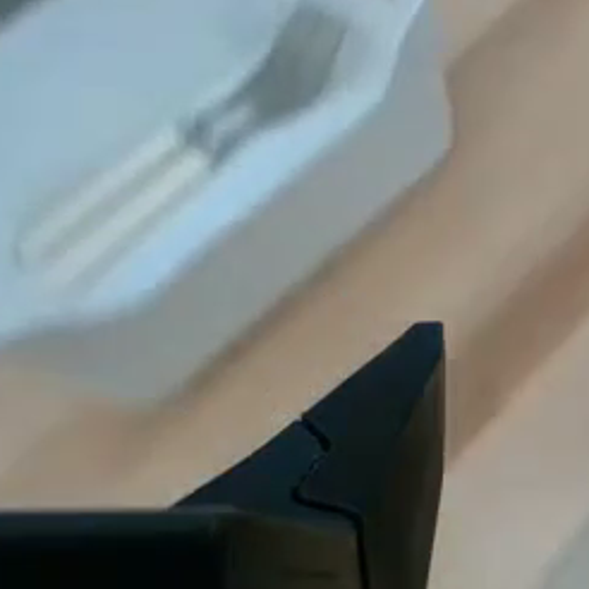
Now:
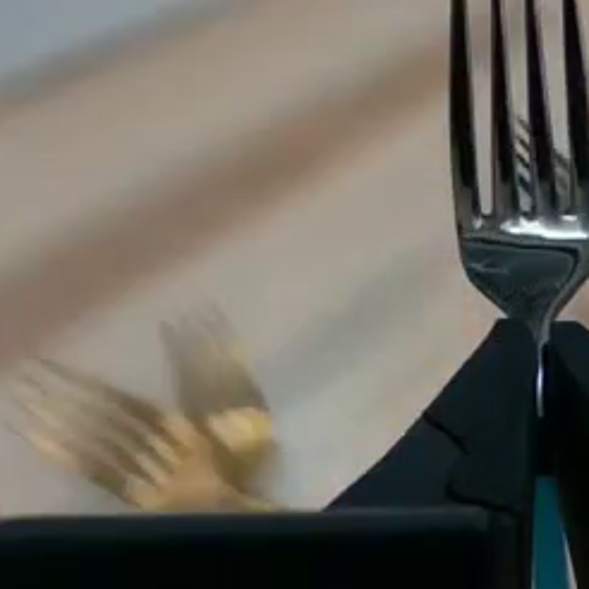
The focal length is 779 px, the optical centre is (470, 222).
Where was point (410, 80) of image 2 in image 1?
[573, 273]
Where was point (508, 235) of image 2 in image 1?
moved
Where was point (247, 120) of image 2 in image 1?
hidden
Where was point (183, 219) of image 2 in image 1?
hidden
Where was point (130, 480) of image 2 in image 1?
out of view
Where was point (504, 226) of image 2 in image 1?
moved
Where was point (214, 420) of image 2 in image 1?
out of view
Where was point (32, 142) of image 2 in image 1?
[224, 433]
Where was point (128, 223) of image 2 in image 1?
hidden
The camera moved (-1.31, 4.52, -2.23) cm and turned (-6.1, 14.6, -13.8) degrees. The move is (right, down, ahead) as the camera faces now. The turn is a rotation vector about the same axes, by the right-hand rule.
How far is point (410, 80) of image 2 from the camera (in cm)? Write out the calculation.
Match in image 1: (573, 273)
Lens distortion: small
Corrected for the turn = (573, 273) rotated by (6.1, -14.6, 13.8) degrees = (370, 189)
Parallax in y = 189 − 80 = 109 px
Pixels from centre = 189 − 222 = -33 px
Depth = (focal length × move down − pixels from centre × move ahead) ÷ parallax = (779 × 4.52 − (-33) × (-2.23)) ÷ 109 = (3521.08 − 73.59) ÷ 109 = 3447.49 ÷ 109 = 31.6 cm
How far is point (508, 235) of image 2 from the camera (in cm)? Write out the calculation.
Match in image 1: it moved, so can't triangulate
Estimated depth ≈ 11.6 cm
